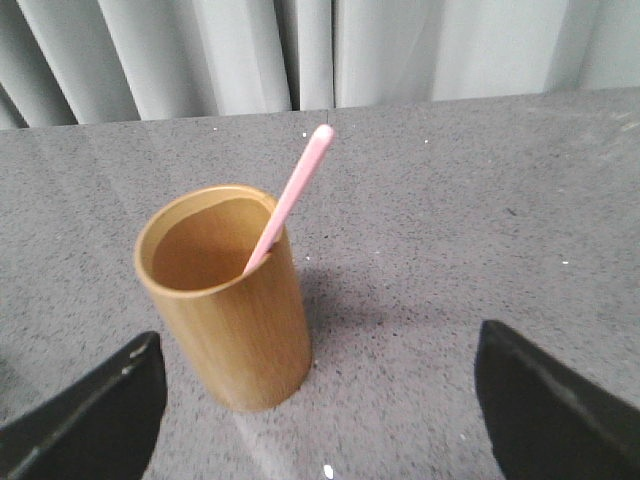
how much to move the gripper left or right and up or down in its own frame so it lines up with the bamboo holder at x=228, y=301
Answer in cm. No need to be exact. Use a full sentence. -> In the end effector's frame, pointing the fingers straight at the bamboo holder at x=228, y=301 calls for a shift of 5 cm left and 5 cm down.
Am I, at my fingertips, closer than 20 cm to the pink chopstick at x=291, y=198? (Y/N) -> Y
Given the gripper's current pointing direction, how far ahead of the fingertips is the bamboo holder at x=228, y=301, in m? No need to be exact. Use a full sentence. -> The bamboo holder at x=228, y=301 lies ahead of the gripper tips, along the gripper axis, by 0.11 m.
